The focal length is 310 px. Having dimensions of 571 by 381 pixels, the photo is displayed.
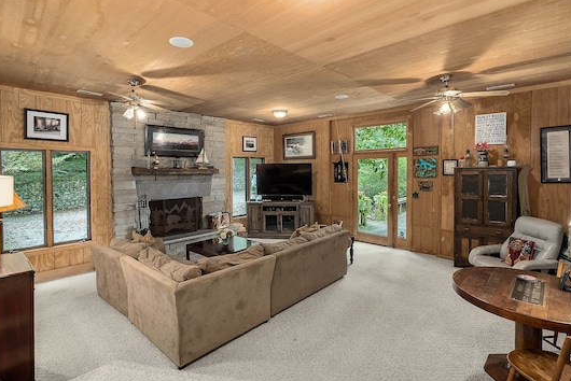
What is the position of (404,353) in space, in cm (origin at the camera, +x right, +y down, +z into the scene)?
(102, 141, 277)

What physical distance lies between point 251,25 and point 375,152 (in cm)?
469

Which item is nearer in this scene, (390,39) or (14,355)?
(14,355)

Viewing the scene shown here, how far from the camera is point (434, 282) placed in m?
4.51

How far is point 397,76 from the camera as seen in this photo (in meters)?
3.95

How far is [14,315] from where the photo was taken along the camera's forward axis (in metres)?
1.99

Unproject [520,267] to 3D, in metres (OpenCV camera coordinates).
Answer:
(2.62, 0.86, 3.65)

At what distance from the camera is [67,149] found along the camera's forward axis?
4465mm

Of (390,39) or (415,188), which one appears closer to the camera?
(390,39)

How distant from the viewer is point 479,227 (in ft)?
16.3

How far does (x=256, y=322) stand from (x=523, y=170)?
4.42 meters

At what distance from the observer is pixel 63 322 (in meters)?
3.10

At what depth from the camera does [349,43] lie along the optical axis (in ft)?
9.34

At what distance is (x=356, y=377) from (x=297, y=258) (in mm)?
1362

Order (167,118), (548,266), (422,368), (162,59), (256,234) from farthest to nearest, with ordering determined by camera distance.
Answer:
1. (256,234)
2. (167,118)
3. (548,266)
4. (162,59)
5. (422,368)

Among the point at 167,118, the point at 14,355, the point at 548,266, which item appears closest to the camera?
the point at 14,355

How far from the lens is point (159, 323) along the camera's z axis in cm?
259

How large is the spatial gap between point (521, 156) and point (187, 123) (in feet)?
18.8

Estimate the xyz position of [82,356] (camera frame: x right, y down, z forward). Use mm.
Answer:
(-1747, 1426, 2554)

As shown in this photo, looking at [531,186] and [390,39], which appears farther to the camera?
[531,186]

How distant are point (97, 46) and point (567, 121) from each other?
5.93 m

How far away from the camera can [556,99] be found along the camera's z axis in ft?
14.9

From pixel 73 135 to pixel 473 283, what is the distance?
17.7ft
